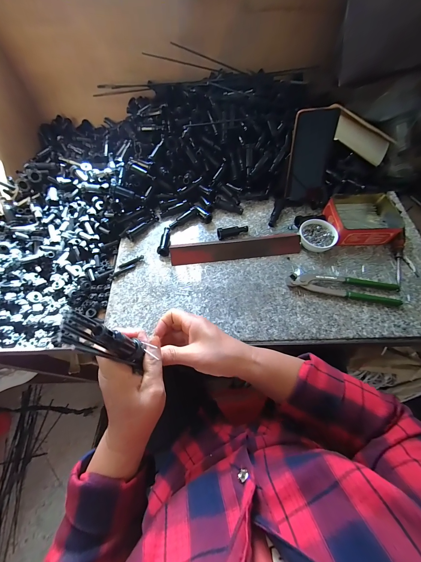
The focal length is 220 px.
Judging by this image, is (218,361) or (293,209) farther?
(293,209)

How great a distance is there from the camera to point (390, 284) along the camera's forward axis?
16.31 inches

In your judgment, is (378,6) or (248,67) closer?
(378,6)

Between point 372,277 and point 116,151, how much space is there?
61.2 cm

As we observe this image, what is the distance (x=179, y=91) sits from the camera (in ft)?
1.75

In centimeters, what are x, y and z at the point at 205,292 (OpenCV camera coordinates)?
(-0.9, 2.2, 41.4)

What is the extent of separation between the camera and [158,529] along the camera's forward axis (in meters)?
0.20

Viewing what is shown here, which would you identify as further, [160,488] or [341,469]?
[160,488]

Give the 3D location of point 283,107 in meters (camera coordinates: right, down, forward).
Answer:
(0.167, -0.395, 0.507)

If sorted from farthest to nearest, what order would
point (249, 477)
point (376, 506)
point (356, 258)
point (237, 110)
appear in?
1. point (237, 110)
2. point (356, 258)
3. point (249, 477)
4. point (376, 506)

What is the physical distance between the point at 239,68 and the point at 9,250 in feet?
2.11

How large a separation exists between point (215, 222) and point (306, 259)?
209mm

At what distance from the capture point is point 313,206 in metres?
0.52

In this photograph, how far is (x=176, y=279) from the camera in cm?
42.7

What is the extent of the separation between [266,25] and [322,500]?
2.575 feet

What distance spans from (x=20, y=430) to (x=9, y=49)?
4.466 feet

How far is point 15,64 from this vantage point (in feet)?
1.68

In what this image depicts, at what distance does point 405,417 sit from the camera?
262mm

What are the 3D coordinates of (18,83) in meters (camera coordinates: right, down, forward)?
(-0.465, -0.479, 0.540)

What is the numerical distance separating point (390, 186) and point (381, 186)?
1.45 inches

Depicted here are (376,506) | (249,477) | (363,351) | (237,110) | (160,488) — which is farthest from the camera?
(363,351)

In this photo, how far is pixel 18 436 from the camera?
3.267 ft

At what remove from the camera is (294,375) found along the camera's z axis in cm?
27.6
